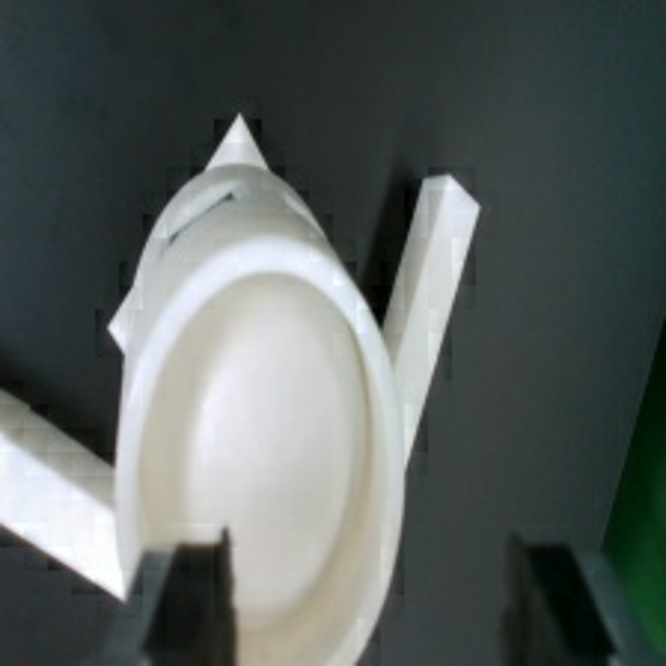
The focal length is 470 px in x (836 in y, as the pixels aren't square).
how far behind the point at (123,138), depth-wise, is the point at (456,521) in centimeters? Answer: 6.3 centimetres
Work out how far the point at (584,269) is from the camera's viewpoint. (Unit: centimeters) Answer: 29.9 centimetres
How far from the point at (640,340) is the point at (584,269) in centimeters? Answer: 5.6 centimetres
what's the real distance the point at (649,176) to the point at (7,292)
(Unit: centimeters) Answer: 37.1 centimetres
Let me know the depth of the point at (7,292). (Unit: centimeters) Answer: 21.8 centimetres
